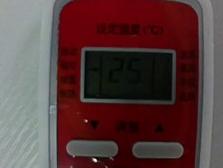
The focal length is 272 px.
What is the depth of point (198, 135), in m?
0.077
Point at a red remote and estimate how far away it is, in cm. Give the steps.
Position in the image: (126, 150)
Edges: (39, 135), (210, 135)
Span in pixels = 210 - 39 = 171 px
Physical span ~ 5.1 cm
Distance = focal length * physical span / span in pixels = 272 * 5.1 / 171 = 8.1 cm
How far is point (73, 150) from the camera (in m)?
0.076
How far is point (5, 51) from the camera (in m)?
0.103
